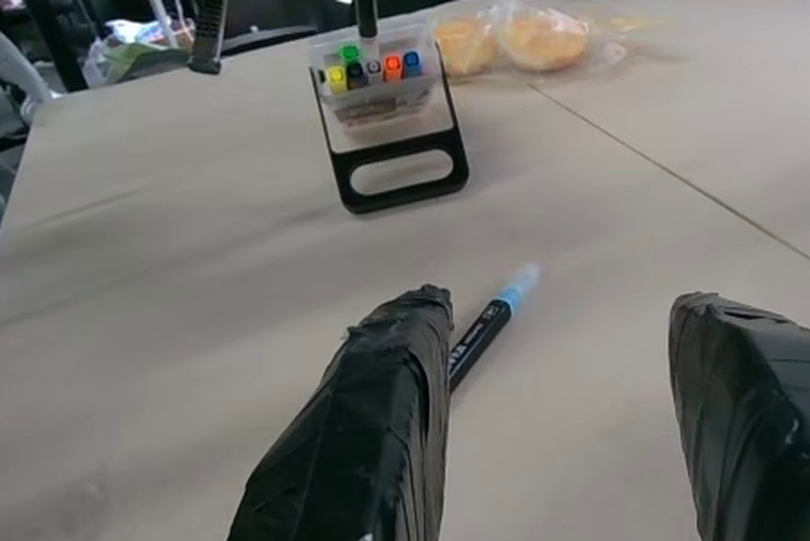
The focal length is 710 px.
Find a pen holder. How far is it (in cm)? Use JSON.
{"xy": [378, 121], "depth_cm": 40.2}
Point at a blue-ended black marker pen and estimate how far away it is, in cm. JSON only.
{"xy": [498, 311], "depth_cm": 29.5}
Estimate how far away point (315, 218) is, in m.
0.408
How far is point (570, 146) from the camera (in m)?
0.443
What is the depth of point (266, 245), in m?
0.392
